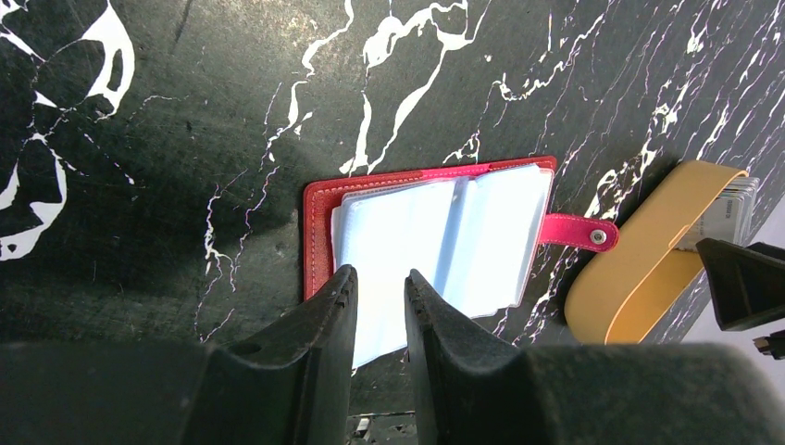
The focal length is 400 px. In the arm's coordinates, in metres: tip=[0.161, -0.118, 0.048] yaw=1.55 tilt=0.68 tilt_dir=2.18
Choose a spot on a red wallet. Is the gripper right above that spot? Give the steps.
Red wallet: pixel (570, 231)
Spot straight below the gripper: (345, 243)
Gap right in the image ≈ 0.161 m
Gap up in the image ≈ -0.041 m (measured parallel to the ground, though from here the point appears above the landing spot)
Image right, in the arm's axes = (cos(yaw), sin(yaw)) = (cos(1.55), sin(1.55)) = (0.021, 1.000)
Image up, in the arm's axes = (-sin(yaw), cos(yaw)) = (-1.000, 0.021)
Move = gap right * image right + gap up * image up = 0.161 * (0.021, 1.000) + (-0.041) * (-1.000, 0.021) = (0.044, 0.160) m
Goal = tip + move = (0.161, -0.118) + (0.044, 0.160) = (0.205, 0.042) m
Length of the move = sqrt(0.044^2 + 0.160^2) = 0.166 m
Lined up (within 0.02 m)? 0.166 >= 0.02, so no
